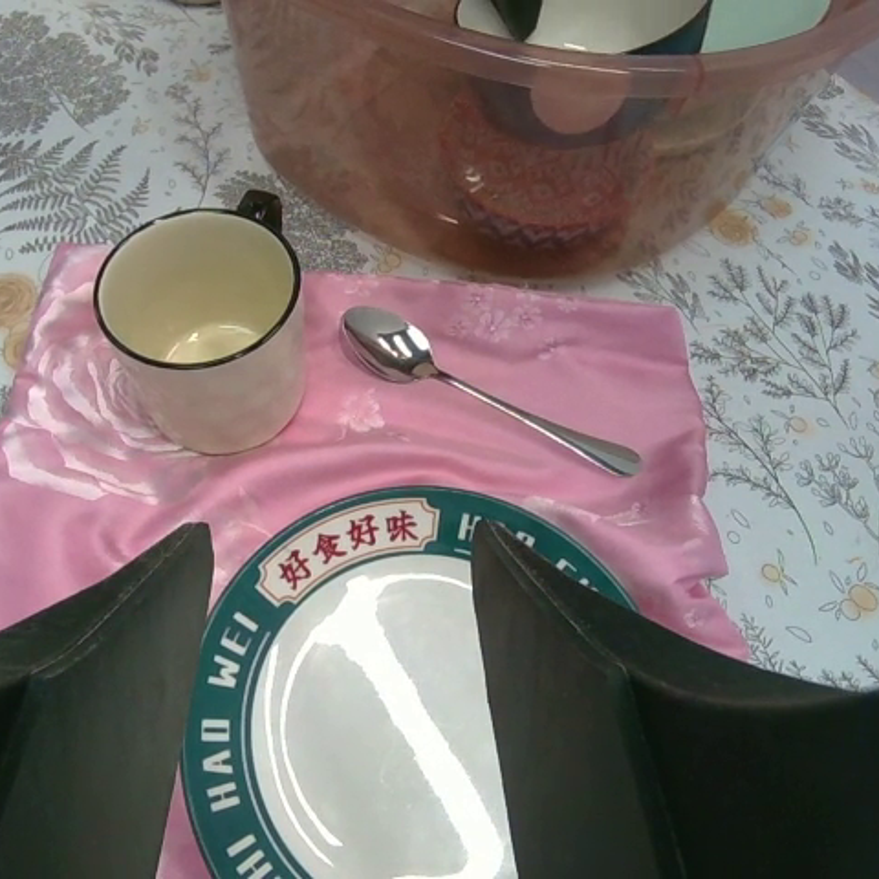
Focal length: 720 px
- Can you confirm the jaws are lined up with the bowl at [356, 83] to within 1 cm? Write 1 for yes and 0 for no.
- 0
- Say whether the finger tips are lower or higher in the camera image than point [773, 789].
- The finger tips are higher in the camera image.
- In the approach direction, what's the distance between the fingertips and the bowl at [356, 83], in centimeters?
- Still 26.4 cm.
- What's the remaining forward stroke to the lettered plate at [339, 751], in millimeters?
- Still 12 mm.
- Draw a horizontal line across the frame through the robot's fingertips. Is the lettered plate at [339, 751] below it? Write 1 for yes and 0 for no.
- 1.
